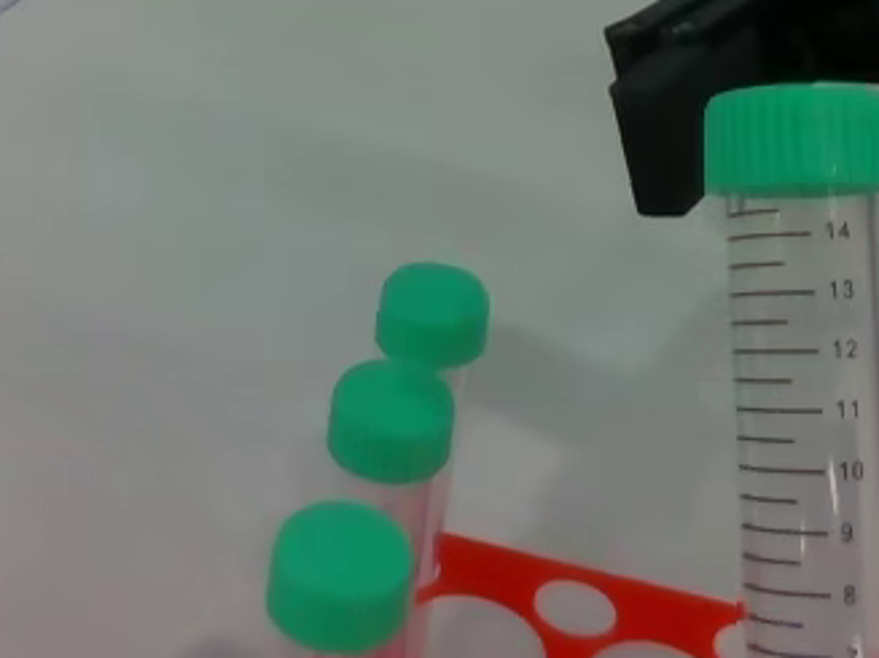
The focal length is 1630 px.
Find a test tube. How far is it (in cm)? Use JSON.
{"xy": [342, 559], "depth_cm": 23.6}
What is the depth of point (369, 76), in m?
0.657
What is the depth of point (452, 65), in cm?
67.9
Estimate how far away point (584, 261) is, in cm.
55.1
